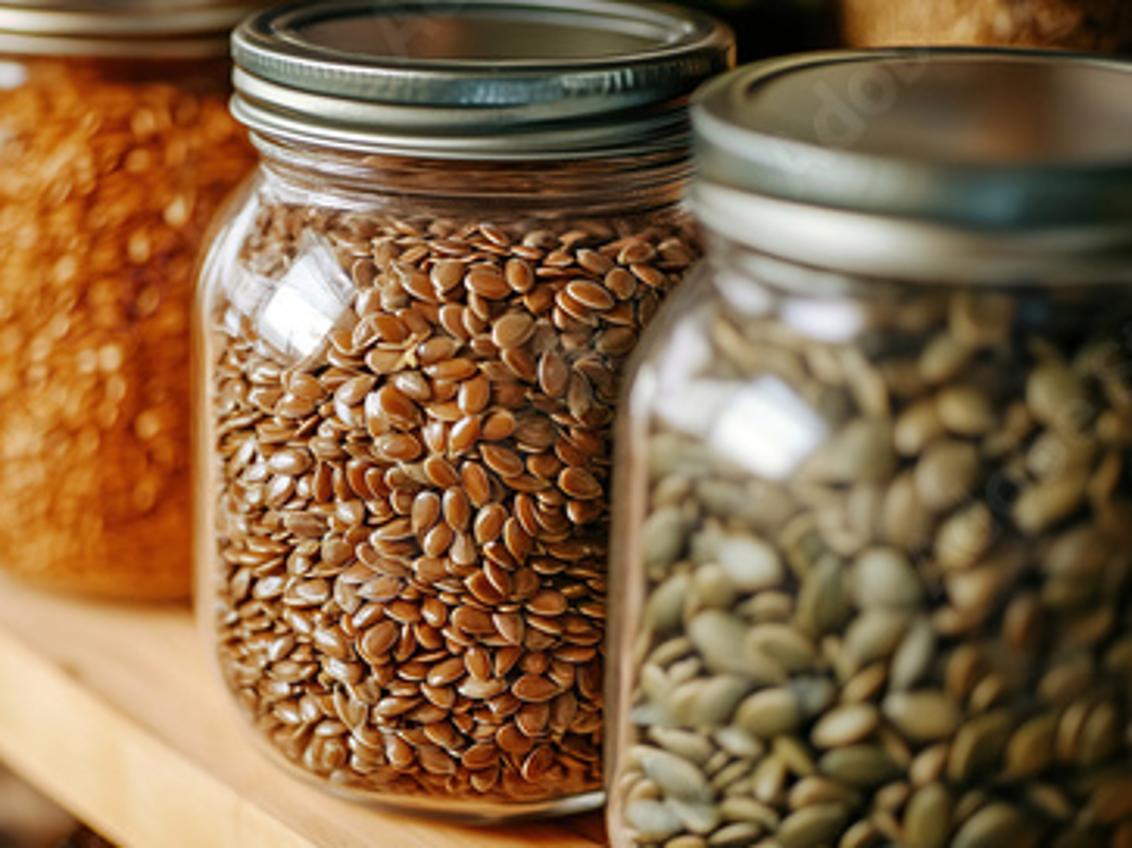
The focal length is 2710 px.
Prompt: How far do you reckon the jar neck at x=478, y=179 is from the spot at x=559, y=219 in inches?
Response: 0.6 in

Prompt: What's the z-distance of the pile of seeds in jar at x=428, y=497 from the camera in inches?
Response: 17.5 in

Prompt: The jar neck at x=478, y=179: more than 13 in from the lens or not? (yes/no)
Response: Yes

Prompt: Could you work out the distance between the pile of seeds in jar at x=428, y=497 and the spot at x=700, y=494 in inches?
Response: 2.5 in

Prompt: Say whether the spot at x=410, y=462 is located less than 30 in from the camera that shot this. (yes/no)
Response: Yes

Prompt: How far does the camera sit from the spot at x=506, y=481 in inches?
Response: 17.4 in

Prompt: How much distance separates the camera from the spot at x=559, y=219 in inches?
Response: 17.8 in

Prompt: Say the depth of the spot at x=700, y=494. I need it in inches.
Response: 15.6 in

